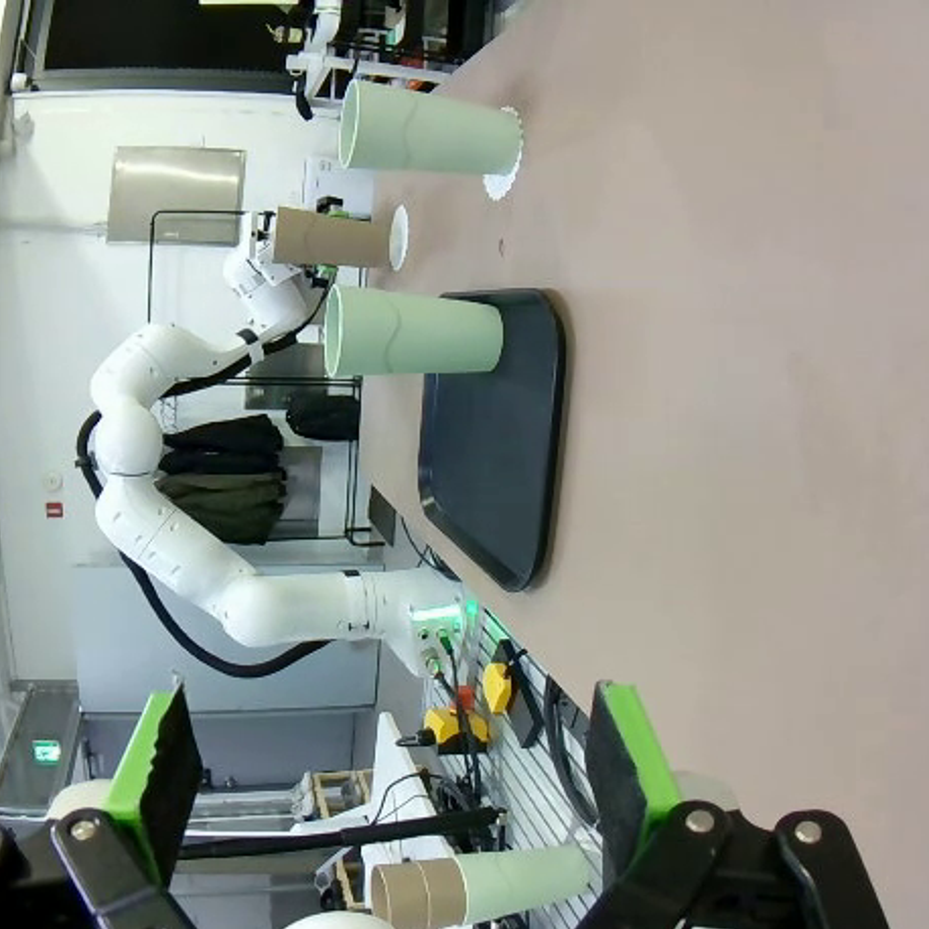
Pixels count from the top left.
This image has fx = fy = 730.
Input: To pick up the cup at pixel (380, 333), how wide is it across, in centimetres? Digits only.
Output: 6.9
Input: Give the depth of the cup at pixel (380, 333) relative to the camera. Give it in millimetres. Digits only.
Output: 634
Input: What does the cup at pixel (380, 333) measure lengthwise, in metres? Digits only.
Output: 0.169
